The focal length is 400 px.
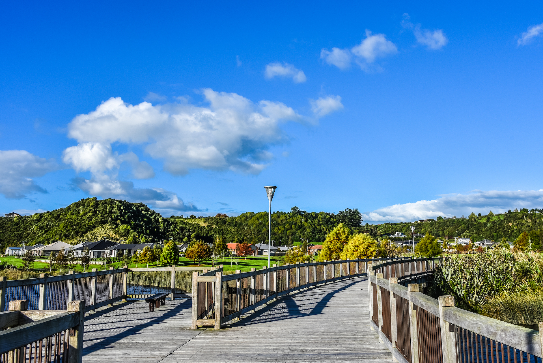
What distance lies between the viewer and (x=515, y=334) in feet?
9.45

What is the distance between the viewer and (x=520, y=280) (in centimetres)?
1998

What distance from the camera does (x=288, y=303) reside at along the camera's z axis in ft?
44.4

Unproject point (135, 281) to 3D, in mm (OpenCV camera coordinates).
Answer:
(-15066, 11007, 44062)

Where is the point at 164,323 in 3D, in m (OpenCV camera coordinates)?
(-2.65, 3.50, 9.88)

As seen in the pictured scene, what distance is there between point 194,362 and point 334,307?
24.2 feet

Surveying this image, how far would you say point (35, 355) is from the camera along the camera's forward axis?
326 centimetres

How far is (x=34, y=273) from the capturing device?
45562 millimetres

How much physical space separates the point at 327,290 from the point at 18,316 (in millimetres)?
15596

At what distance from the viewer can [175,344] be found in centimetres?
755

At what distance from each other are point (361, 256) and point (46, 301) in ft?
112

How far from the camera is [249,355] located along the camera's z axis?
6773 mm

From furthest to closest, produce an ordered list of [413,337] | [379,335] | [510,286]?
[510,286] > [379,335] > [413,337]

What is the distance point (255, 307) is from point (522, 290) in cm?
1363

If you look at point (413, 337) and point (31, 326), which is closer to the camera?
point (31, 326)

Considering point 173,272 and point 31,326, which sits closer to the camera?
point 31,326

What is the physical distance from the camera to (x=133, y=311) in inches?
468

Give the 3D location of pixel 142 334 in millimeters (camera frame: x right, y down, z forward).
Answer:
(-2754, 3262, 8531)

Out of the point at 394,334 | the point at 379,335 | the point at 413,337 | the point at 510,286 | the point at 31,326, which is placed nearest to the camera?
the point at 31,326

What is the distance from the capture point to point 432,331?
462 centimetres

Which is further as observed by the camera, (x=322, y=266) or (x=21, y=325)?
(x=322, y=266)

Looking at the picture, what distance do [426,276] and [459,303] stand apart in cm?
930

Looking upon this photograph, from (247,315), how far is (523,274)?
16.5 m
